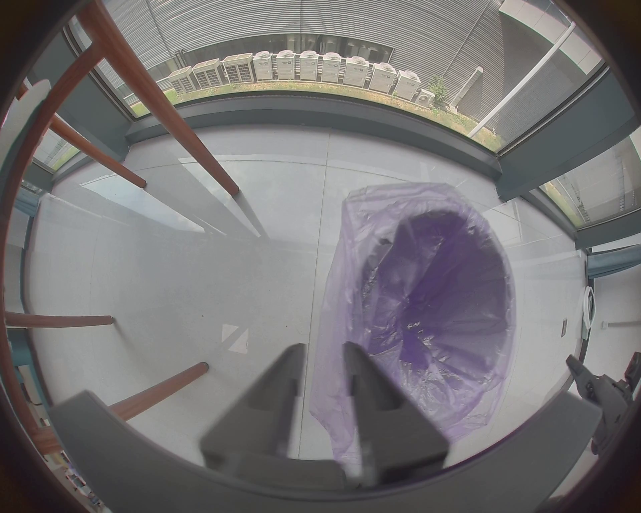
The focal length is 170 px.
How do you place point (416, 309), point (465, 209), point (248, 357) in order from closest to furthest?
point (465, 209)
point (416, 309)
point (248, 357)

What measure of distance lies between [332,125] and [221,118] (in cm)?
32.2

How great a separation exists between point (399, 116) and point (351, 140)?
170mm

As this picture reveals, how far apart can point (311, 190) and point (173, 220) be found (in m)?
0.360

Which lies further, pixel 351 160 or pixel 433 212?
pixel 351 160

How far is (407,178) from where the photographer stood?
0.412 meters

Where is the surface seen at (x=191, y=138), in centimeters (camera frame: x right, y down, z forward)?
(-18.6, -17.1, 18.5)

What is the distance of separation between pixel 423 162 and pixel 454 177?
11.8 centimetres

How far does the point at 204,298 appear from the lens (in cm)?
33.7

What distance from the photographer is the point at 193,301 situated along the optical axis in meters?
0.334

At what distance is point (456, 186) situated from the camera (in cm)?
42.4

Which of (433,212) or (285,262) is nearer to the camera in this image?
(433,212)

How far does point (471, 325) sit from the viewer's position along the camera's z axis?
0.539 feet

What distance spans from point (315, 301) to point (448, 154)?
591 mm

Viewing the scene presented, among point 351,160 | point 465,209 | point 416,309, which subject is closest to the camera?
point 465,209

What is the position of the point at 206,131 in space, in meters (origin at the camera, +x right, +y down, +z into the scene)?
(-0.344, -0.380, 0.395)

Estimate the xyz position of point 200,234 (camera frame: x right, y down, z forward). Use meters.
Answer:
(-0.279, -0.052, 0.356)

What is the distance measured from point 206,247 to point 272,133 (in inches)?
13.66

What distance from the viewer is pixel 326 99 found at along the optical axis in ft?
1.240

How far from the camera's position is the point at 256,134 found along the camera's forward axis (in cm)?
40.3

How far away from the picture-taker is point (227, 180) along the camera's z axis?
12.39 inches

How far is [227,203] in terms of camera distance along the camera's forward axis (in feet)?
1.216

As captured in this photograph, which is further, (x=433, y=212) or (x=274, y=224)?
(x=274, y=224)
